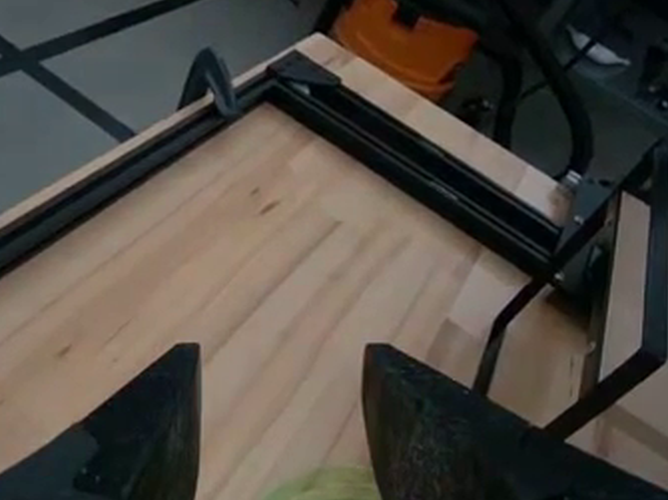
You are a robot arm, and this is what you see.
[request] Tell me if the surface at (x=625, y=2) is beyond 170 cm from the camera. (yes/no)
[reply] yes
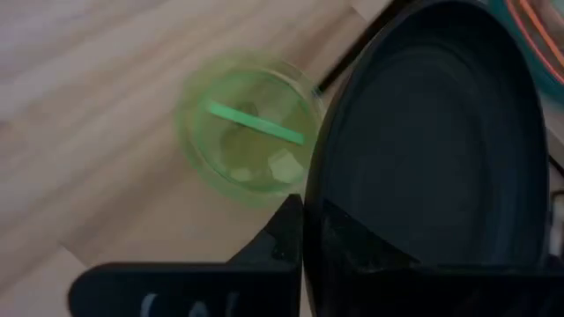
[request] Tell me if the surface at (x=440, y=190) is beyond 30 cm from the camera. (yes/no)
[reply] no
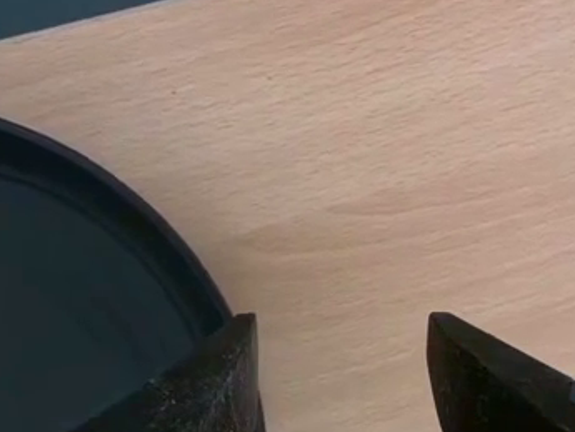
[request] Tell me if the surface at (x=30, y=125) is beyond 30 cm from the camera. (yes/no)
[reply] no
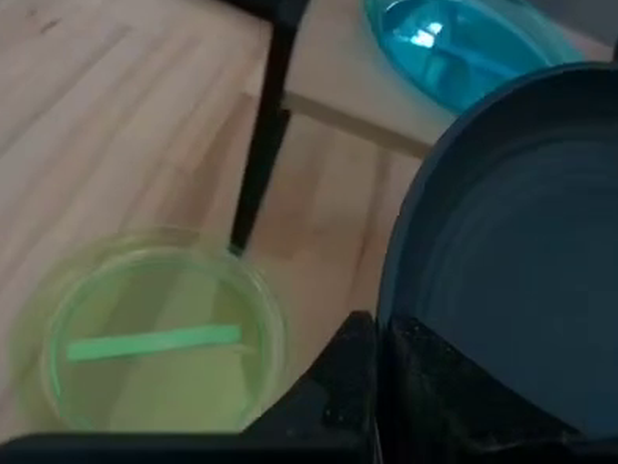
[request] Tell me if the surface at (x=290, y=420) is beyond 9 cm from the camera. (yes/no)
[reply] no
